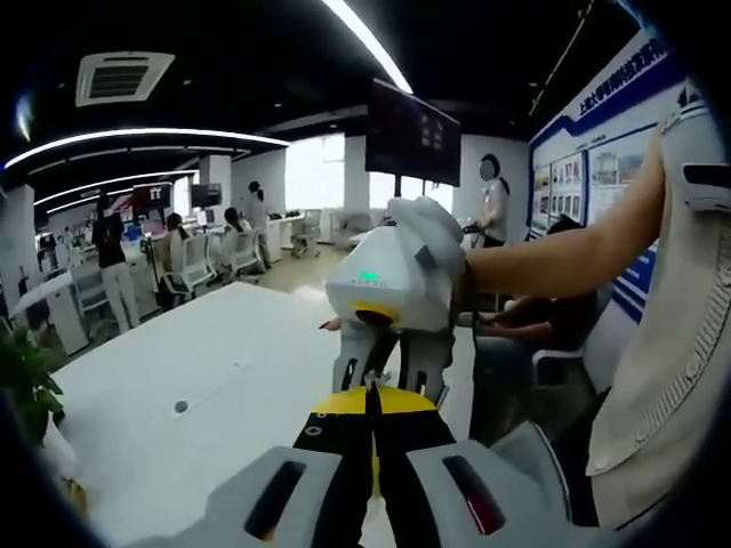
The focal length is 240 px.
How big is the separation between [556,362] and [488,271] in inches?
38.93

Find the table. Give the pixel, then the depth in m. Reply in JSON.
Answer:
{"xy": [206, 354], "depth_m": 0.589}

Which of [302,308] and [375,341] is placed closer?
[375,341]

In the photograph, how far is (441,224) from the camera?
123 mm

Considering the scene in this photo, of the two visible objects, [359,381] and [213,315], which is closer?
[359,381]

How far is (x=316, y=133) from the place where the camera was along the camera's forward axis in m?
4.826

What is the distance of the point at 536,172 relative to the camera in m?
3.118

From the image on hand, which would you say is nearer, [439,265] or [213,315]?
[439,265]

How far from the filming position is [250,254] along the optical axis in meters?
2.956

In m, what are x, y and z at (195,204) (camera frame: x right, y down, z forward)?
(-2.551, -1.007, 2.755)

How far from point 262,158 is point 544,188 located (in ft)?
21.037

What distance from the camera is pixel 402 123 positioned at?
0.762 m

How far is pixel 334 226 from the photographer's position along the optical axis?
5.045 metres

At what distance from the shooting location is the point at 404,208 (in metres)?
0.134

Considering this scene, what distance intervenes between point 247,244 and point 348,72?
273.0 centimetres

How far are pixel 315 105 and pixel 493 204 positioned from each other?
139.54 inches

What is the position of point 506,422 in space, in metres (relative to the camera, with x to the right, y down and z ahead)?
(0.594, 0.650, 0.780)

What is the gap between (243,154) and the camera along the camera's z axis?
5.570 meters
